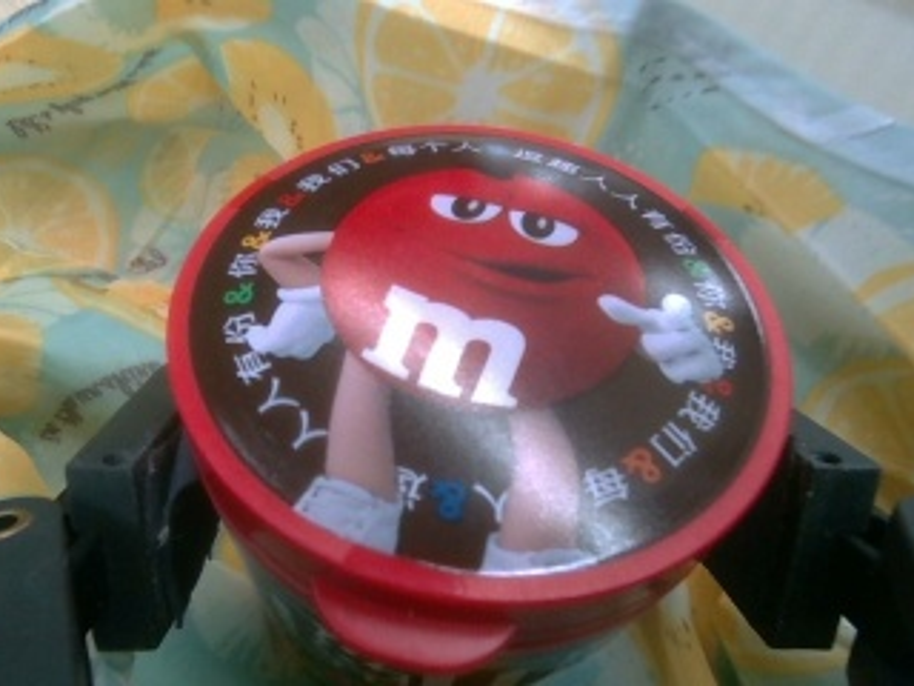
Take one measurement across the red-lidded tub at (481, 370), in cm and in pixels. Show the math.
Physical span ≈ 6.5 cm
Opposite edges: (359, 137), (605, 631)
Span in pixels = √((605 - 359)² + (631 - 137)²) = 552 px
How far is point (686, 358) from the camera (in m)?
0.065
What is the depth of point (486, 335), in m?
0.065
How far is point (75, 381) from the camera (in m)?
0.123
